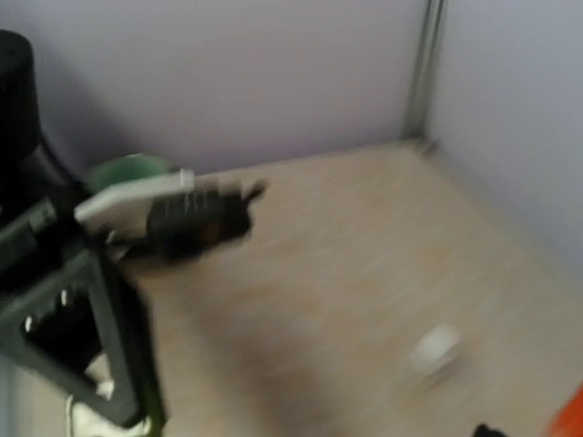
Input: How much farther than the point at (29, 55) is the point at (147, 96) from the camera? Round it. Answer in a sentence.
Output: It's 48 centimeters farther away.
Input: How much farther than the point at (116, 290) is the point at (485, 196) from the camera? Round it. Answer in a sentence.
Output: It's 59 centimeters farther away.
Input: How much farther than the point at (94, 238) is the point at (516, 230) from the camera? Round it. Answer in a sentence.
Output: It's 45 centimeters farther away.
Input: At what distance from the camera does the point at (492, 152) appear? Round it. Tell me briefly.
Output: Depth: 76 centimeters.
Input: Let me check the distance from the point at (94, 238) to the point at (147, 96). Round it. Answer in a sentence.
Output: My estimate is 53 centimeters.
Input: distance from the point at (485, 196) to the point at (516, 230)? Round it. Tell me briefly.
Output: About 14 centimeters, straight-line.
